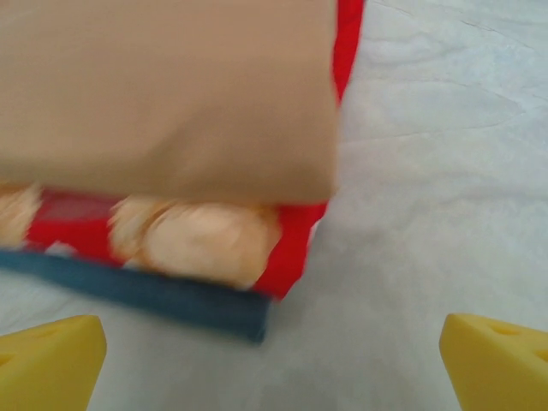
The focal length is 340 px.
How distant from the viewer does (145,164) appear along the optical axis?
10.8 centimetres

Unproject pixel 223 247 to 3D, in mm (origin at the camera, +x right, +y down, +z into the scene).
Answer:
(-15, 13, 112)

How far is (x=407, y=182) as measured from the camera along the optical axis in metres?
0.17

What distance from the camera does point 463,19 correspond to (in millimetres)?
233

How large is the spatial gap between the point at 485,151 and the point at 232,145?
14.7 cm

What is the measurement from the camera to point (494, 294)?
141 mm

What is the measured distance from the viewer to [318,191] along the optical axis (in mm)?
104

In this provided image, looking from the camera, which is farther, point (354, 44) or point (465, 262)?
point (354, 44)

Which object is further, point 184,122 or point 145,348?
point 145,348

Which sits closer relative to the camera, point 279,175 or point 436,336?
point 279,175

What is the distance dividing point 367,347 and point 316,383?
2.5cm

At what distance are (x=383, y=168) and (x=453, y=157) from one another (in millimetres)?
38

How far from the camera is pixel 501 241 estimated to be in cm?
15.2

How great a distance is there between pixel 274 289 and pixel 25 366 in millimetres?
71

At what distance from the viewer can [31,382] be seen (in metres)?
0.07

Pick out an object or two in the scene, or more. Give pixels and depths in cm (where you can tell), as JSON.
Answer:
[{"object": "red shirt", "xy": [299, 240], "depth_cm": 11.3}, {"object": "tan shirt", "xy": [170, 94]}]

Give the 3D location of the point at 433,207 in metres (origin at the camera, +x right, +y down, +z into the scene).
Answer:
(0.080, 0.000, 0.163)

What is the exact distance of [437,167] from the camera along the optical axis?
17.5cm
